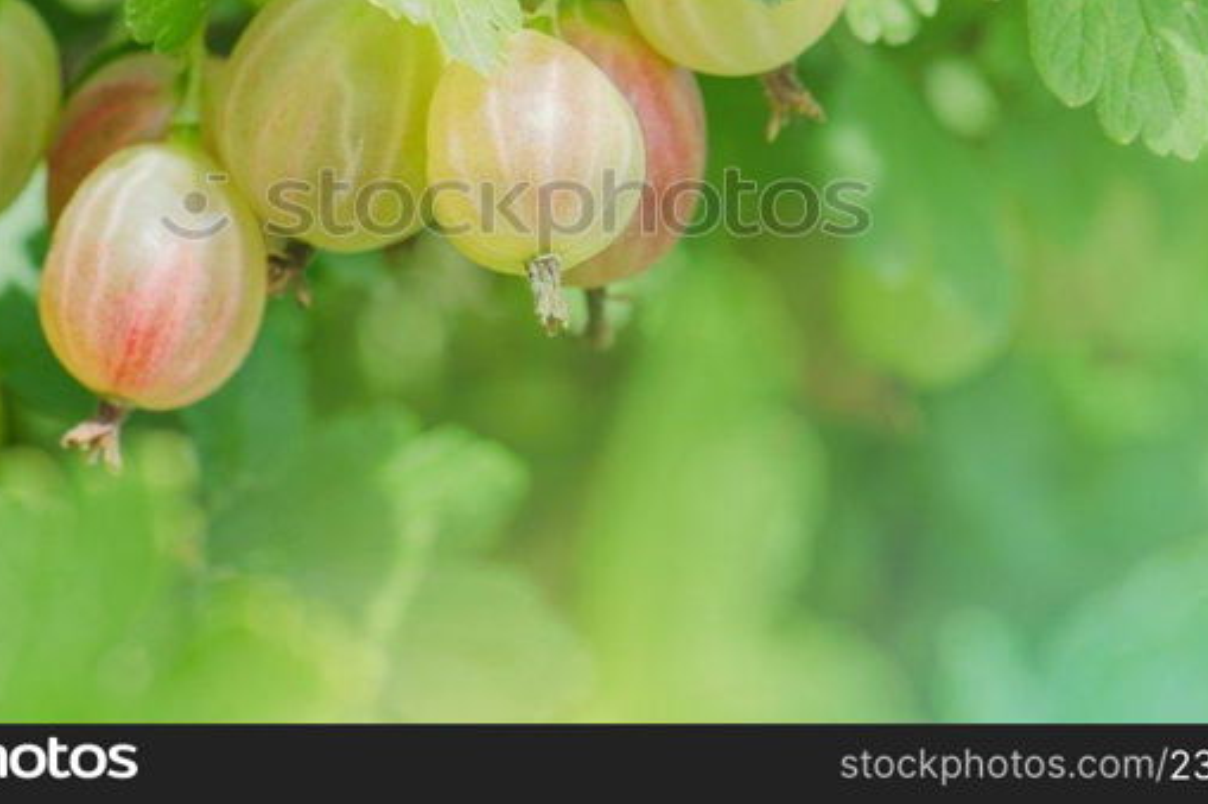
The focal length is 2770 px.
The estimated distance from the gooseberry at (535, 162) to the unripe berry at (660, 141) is 0.8 in.
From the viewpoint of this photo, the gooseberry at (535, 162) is 9.0 in away.
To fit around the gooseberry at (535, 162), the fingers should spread 0.7 in.
